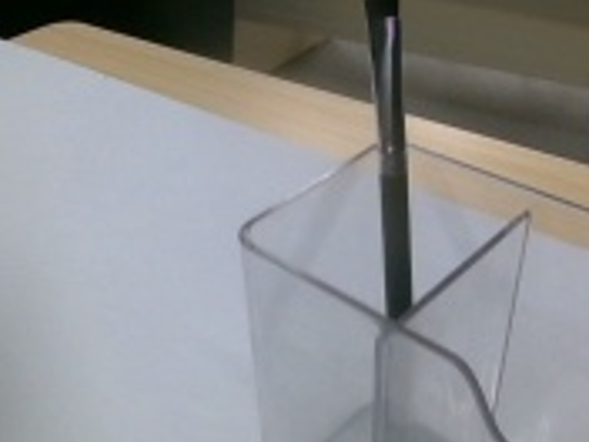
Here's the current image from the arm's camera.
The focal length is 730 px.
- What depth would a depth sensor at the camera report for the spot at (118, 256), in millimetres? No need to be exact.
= 327
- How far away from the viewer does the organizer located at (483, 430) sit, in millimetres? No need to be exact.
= 134
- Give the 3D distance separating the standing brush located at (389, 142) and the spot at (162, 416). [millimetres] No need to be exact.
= 127
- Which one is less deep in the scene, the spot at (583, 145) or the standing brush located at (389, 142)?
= standing brush located at (389, 142)
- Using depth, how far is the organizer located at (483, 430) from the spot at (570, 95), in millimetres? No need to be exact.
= 1698
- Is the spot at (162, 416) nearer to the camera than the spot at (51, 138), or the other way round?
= spot at (162, 416)
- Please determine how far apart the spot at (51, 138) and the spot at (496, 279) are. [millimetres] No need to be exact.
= 319
